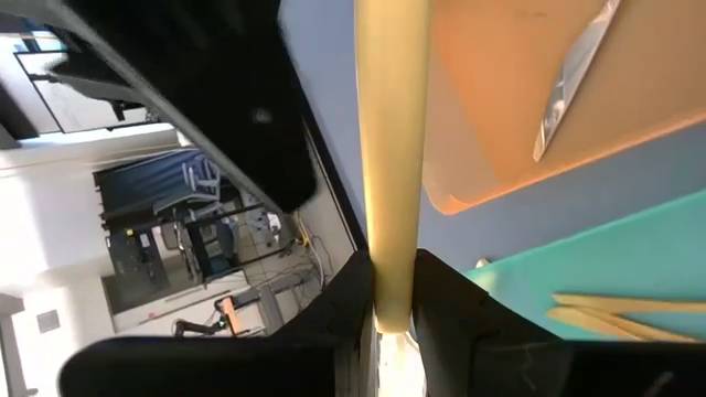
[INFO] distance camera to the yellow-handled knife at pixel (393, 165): 7.4 centimetres
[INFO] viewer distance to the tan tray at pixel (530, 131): 26.7 centimetres
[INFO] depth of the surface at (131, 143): 390.3 centimetres
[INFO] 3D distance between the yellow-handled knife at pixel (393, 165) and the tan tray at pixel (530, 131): 23.4 centimetres
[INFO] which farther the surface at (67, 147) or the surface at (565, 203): the surface at (67, 147)
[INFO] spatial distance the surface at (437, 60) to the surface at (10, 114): 445.9 centimetres
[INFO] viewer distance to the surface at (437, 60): 32.1 centimetres
